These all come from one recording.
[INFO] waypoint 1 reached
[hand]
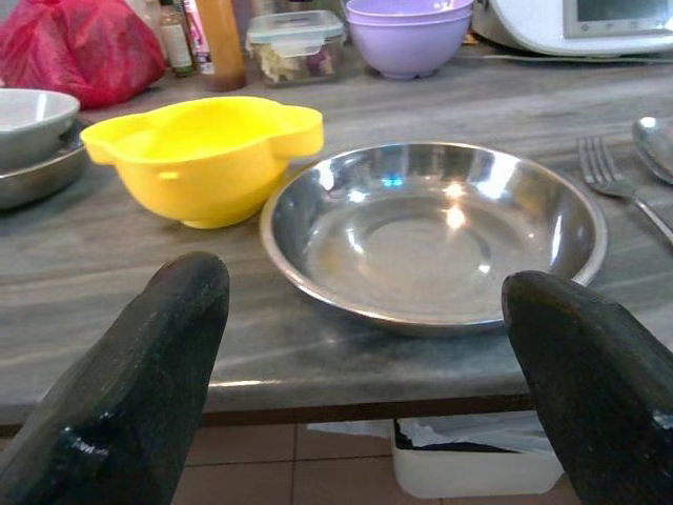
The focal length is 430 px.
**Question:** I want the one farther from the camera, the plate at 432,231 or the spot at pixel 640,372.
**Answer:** The plate at 432,231.

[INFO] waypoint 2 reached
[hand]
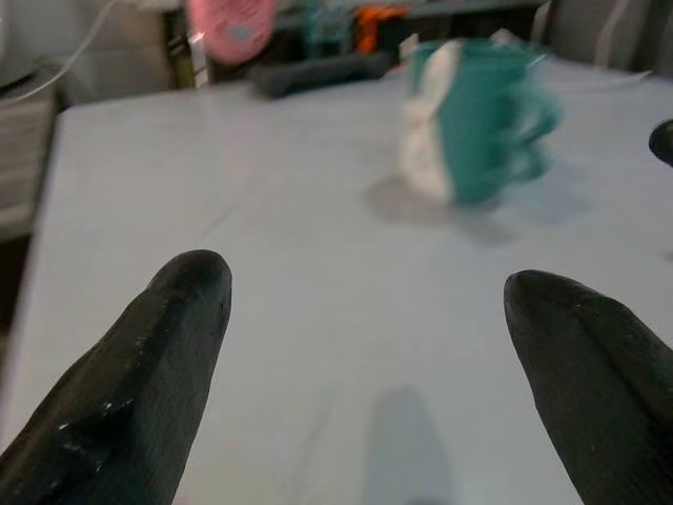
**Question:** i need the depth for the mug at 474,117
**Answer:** Maybe 24.6 cm.

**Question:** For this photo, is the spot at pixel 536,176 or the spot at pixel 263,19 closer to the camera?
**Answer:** The spot at pixel 536,176, I think.

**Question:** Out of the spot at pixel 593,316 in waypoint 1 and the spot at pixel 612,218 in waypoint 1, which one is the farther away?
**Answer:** The spot at pixel 612,218 in waypoint 1 sits farther back.

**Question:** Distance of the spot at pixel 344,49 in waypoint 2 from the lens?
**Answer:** It's 66.6 cm away.

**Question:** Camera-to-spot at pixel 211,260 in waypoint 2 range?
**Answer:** About 9.4 cm from the camera.

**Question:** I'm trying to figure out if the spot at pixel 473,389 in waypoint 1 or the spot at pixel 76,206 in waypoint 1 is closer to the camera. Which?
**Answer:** The spot at pixel 473,389 in waypoint 1 sits closer.

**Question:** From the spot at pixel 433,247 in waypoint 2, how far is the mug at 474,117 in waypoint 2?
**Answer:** Approximately 7.9 cm.

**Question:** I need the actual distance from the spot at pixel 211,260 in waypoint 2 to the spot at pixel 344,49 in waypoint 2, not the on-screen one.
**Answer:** It comes to 65.5 cm.

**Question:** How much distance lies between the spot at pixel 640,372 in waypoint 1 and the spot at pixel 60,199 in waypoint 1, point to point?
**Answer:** approx 37.1 cm

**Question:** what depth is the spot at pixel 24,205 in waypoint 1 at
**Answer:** Roughly 31.9 cm.

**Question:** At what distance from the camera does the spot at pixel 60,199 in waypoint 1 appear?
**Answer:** Maybe 32.4 cm.

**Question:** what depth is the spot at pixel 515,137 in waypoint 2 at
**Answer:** Estimated at 24.4 cm.

